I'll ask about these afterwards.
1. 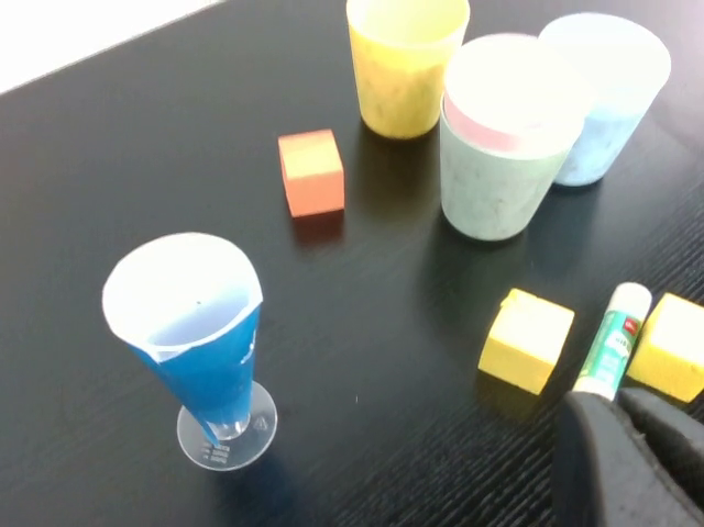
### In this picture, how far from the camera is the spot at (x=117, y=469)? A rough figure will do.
349 millimeters

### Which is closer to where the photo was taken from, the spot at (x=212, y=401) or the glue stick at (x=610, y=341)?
The spot at (x=212, y=401)

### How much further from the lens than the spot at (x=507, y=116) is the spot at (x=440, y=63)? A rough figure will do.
91 millimeters

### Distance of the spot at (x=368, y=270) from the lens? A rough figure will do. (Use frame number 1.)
434 millimeters

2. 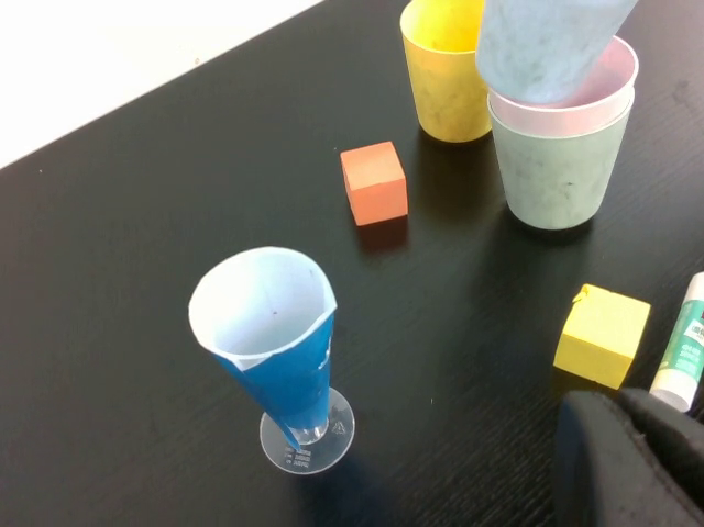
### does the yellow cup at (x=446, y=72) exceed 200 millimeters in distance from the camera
Yes

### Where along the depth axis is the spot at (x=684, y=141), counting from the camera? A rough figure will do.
495 millimeters

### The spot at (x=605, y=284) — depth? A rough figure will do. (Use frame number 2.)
421 millimeters

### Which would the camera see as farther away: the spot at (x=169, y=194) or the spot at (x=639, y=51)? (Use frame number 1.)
The spot at (x=169, y=194)

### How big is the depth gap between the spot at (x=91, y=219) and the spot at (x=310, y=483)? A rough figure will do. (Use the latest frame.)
145 millimeters

